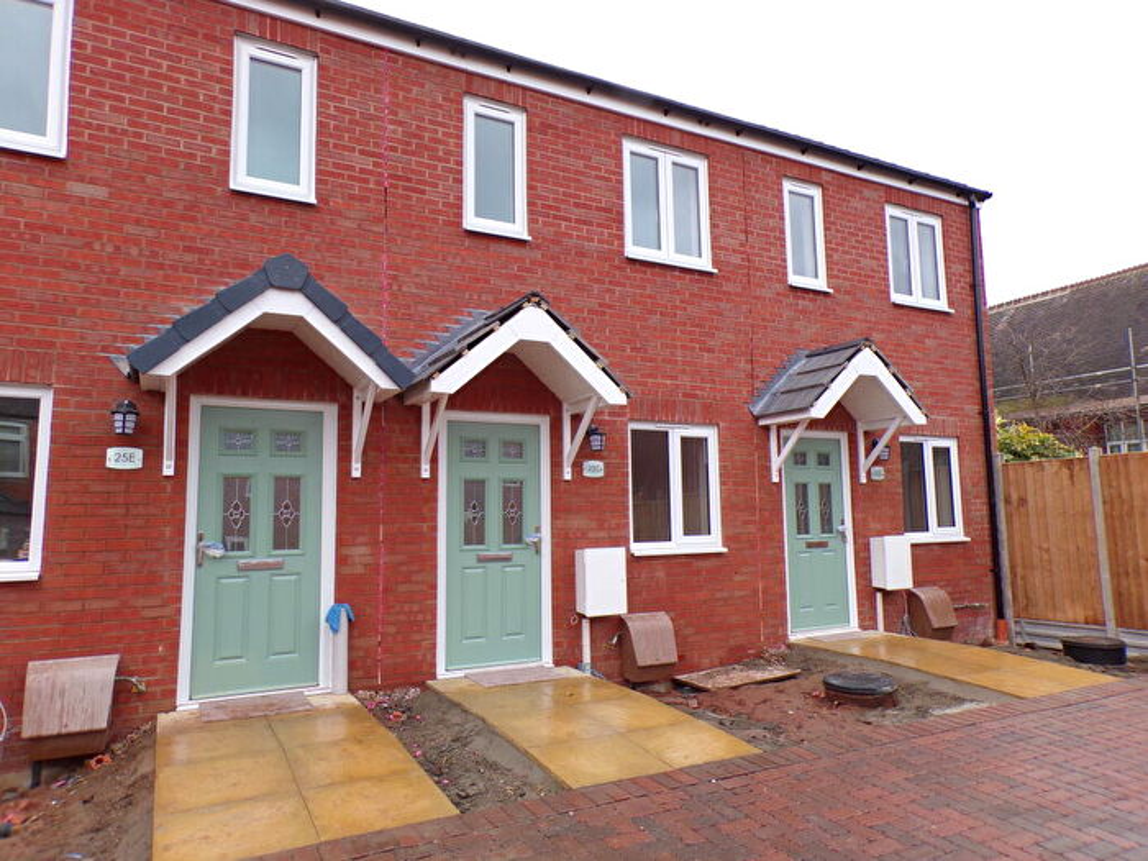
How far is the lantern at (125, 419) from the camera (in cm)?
517.7
